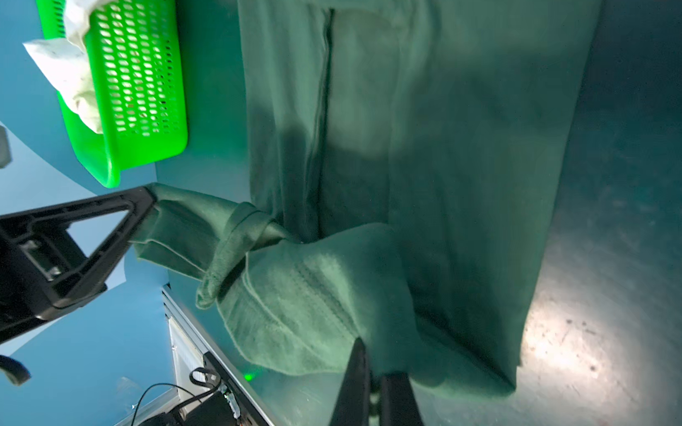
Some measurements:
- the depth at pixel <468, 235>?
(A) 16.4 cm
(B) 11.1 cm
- (A) 16.4 cm
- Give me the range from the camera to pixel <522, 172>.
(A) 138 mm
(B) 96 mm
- (A) 138 mm
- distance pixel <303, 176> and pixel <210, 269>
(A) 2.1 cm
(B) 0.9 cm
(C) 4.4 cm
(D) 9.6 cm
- (D) 9.6 cm
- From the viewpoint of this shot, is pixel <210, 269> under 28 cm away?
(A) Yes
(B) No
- (A) Yes
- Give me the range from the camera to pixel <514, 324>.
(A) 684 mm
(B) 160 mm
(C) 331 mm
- (B) 160 mm
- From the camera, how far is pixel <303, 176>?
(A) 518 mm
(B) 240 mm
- (B) 240 mm
